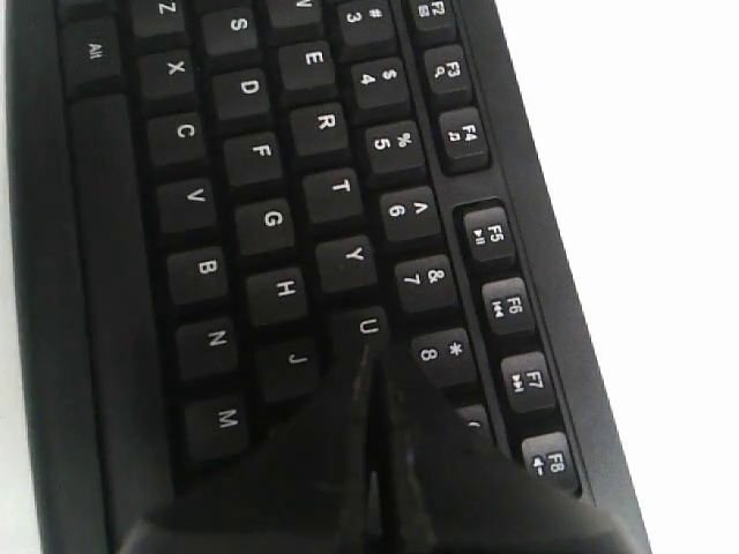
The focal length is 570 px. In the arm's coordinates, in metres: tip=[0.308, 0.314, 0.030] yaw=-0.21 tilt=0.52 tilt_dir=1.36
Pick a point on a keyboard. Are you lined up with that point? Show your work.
Keyboard: at (270, 189)
Spot straight below the gripper: (372, 404)
Offset right in the picture ≈ -0.028 m
Offset up in the picture ≈ 0.054 m
Picture right, in the arm's axes = (cos(yaw), sin(yaw)) = (cos(-0.21), sin(-0.21)) = (0.978, -0.208)
Picture up, in the arm's axes = (-sin(yaw), cos(yaw)) = (0.208, 0.978)
Move = offset right × picture right + offset up × picture up = -0.028 × (0.978, -0.208) + 0.054 × (0.208, 0.978) = (-0.016, 0.059) m
New position = tip + move = (0.308, 0.314) + (-0.016, 0.059) = (0.292, 0.373) m
Distance to move = √((-0.016)² + 0.059²) = 0.061 m
Lined up (within 0.02 m)? 0.061 ≥ 0.02, so no
